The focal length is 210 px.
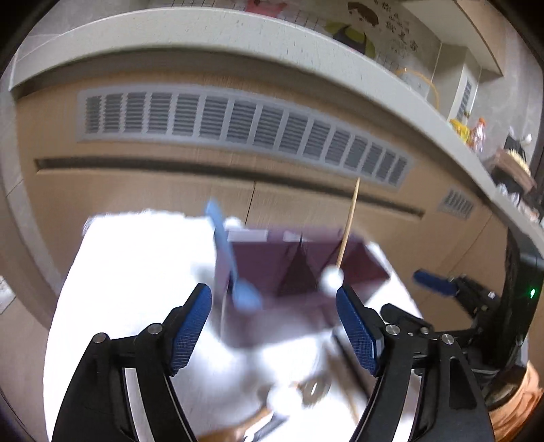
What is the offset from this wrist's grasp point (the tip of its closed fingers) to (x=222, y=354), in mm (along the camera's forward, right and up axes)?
(66, -55, -103)

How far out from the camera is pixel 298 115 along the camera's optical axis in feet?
0.843

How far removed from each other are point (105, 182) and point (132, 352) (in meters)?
0.318

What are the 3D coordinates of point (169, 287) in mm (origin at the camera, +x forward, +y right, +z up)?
(239, -134, -74)

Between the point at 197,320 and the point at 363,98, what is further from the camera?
the point at 363,98

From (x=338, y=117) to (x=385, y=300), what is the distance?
0.320m

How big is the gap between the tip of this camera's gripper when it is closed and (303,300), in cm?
4.5

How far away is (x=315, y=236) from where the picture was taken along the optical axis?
0.784ft

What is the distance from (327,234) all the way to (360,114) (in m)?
0.197

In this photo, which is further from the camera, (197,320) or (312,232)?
(312,232)

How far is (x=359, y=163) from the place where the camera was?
1.059ft

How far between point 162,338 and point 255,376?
17.1cm

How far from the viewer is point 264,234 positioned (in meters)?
0.216

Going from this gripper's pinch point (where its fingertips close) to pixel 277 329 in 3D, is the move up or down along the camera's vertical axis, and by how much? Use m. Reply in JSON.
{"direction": "down", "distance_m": 0.063}

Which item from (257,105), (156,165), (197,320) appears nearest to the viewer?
(197,320)

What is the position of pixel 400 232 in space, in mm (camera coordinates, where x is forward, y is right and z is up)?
(467, 328, -7)

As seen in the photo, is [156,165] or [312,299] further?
[156,165]

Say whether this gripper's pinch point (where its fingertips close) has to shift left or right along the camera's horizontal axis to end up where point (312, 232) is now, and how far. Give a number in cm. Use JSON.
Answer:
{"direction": "right", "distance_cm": 4.7}

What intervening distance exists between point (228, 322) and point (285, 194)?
0.767 feet

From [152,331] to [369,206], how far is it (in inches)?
16.60

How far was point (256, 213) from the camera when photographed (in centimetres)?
35.6

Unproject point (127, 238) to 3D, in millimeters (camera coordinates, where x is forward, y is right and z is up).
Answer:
(269, -227, -13)

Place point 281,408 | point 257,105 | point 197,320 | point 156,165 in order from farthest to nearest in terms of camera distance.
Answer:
point 156,165
point 257,105
point 281,408
point 197,320

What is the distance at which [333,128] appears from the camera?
27.7 cm

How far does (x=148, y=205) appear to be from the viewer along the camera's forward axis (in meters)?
0.300

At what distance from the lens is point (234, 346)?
19.6 centimetres

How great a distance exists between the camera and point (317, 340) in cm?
24.1
